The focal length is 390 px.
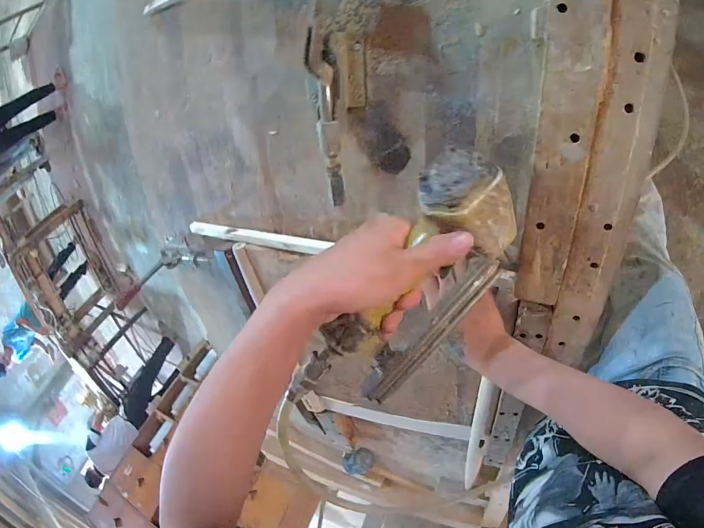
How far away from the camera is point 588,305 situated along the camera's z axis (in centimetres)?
37.8

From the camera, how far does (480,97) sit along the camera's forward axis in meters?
0.358

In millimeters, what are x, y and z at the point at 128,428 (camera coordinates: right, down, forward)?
(-1895, 1236, 2510)

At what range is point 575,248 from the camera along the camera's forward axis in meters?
0.347

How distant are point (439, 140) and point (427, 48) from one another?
0.351 ft

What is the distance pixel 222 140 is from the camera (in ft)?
1.812

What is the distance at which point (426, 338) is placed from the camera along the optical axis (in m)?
0.384

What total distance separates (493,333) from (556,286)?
0.314 feet

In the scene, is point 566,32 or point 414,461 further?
point 414,461

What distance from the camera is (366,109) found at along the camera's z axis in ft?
1.399

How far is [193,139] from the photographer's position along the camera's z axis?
0.577 m

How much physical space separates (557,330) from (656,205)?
46.0 cm

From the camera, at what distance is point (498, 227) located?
0.313m

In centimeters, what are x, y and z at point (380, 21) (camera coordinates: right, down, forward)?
(1.5, -26.0, 35.6)

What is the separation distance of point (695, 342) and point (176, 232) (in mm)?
942

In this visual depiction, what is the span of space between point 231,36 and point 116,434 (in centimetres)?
308.7

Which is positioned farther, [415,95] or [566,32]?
[415,95]

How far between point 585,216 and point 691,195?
2.892ft

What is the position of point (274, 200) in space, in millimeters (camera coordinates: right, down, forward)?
(-123, -96, 586)

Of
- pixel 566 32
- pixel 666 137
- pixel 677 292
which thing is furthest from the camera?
pixel 666 137

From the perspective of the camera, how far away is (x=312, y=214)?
1.822ft

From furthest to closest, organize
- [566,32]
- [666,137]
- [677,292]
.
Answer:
[666,137] > [677,292] > [566,32]
